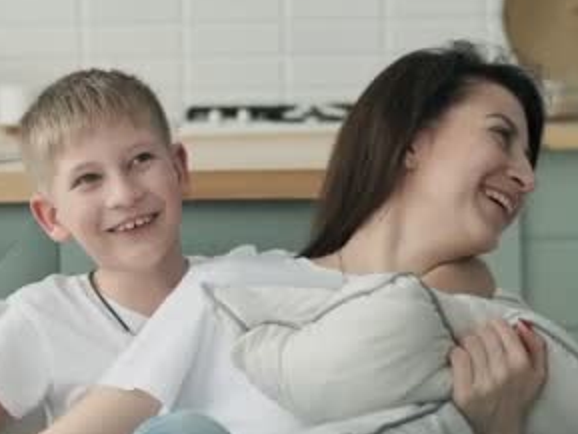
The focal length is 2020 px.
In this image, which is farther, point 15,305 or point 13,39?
point 13,39

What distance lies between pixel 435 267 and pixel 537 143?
23 centimetres

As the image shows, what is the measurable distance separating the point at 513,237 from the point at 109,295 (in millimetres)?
1731

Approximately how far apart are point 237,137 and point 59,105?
176 cm

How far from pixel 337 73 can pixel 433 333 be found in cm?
283

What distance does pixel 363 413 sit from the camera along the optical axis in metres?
1.94

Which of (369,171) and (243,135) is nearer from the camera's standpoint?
(369,171)

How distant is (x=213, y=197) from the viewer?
311 cm

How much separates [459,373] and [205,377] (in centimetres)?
37

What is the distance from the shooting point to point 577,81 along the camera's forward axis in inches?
187

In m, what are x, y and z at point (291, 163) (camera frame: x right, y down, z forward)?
(0.00, -0.09, 3.19)

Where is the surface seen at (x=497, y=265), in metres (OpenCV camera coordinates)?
(0.41, 0.09, 4.00)

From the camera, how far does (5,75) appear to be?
4.69 m

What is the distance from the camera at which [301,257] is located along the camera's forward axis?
236 cm

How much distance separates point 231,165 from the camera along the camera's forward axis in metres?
3.17

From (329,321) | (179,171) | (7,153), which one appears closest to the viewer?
(329,321)

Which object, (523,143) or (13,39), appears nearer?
(523,143)

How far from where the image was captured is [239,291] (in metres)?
2.07

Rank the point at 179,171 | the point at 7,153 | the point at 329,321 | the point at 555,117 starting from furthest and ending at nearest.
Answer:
the point at 555,117, the point at 7,153, the point at 179,171, the point at 329,321

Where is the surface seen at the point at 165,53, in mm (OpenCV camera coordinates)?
(-290, -383, 4703)

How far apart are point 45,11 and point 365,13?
748 mm

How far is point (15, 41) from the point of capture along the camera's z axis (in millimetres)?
4690

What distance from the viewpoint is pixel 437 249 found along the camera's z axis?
86.1 inches
